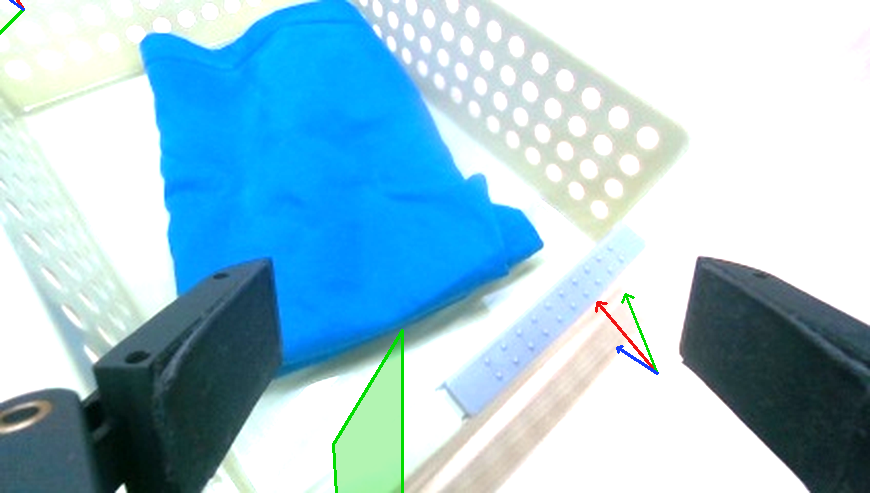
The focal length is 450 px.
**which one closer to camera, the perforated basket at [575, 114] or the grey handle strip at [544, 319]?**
grey handle strip

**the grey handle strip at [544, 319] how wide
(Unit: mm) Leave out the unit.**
10

